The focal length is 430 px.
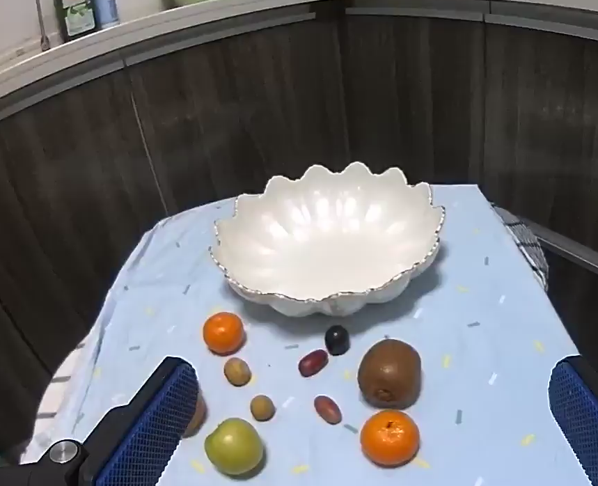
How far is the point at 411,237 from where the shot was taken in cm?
53.8

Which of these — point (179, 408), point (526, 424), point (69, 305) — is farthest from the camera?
point (69, 305)

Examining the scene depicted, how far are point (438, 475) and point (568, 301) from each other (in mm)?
463

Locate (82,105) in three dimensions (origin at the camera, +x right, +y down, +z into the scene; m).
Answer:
(-0.382, -0.229, 0.648)

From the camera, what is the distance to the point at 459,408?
1.127 ft

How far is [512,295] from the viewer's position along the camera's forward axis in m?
0.438

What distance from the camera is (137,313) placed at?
53.2 cm

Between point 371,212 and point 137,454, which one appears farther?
point 371,212

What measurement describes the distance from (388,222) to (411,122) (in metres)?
0.286

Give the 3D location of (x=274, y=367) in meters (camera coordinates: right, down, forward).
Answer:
(-0.028, 0.128, 0.432)

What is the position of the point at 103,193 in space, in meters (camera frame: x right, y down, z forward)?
(-0.365, -0.087, 0.736)

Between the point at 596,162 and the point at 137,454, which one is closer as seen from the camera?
the point at 137,454

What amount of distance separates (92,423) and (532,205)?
2.209ft

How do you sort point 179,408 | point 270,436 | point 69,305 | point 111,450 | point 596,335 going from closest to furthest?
point 111,450, point 179,408, point 270,436, point 596,335, point 69,305

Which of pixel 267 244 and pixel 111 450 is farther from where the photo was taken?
pixel 267 244

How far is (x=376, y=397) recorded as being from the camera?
35.1 cm

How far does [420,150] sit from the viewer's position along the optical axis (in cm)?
78.0

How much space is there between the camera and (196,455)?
1.158 ft

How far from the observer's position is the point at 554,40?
443mm

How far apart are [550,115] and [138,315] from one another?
0.615 m

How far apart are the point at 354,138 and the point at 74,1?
0.823 meters

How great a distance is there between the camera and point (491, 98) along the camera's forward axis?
1.914 feet

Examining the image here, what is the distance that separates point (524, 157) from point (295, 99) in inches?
19.07
